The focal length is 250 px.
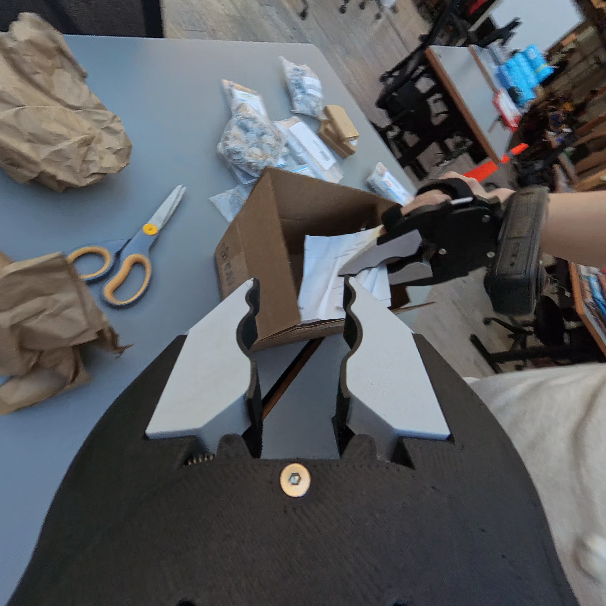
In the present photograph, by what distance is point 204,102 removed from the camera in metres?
0.467

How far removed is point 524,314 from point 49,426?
0.416 metres

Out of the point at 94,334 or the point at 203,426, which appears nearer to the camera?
the point at 203,426

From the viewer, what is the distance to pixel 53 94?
10.84 inches

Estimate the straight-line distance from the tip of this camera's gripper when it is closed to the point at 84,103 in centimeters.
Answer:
35.9

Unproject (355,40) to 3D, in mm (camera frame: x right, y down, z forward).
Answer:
(615, -3051, 2955)

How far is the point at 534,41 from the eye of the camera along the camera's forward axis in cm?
327.5

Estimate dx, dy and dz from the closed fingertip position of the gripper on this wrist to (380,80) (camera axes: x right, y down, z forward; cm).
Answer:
(89.4, -254.5, 276.5)

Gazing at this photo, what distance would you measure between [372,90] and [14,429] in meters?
3.700

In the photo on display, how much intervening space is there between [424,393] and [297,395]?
1.127 feet

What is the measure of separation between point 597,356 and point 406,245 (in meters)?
2.703

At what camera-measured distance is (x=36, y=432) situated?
0.775 ft

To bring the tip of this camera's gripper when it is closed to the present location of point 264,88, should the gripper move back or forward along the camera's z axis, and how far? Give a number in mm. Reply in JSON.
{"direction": "forward", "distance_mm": 417}

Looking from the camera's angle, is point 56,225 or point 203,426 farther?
point 56,225

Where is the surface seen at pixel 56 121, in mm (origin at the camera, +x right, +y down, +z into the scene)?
(-251, -184, 259)

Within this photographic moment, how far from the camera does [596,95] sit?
482.5 centimetres

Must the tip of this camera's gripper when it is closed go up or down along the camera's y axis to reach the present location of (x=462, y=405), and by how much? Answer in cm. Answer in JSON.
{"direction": "down", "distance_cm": 4.2}

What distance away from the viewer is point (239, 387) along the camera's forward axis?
0.074 m

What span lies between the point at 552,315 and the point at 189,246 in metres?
3.141

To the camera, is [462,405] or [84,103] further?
[84,103]

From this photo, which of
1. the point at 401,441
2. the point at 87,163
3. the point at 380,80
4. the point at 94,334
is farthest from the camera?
the point at 380,80

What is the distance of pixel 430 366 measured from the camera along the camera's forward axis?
0.261 feet

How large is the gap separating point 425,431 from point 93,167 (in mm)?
396

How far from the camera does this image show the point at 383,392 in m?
0.072

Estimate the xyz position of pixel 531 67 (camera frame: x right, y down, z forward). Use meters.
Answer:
(2.520, -2.597, 2.802)

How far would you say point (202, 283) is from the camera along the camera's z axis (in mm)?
365

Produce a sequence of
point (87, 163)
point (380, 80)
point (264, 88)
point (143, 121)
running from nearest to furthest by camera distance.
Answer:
point (87, 163) → point (143, 121) → point (264, 88) → point (380, 80)
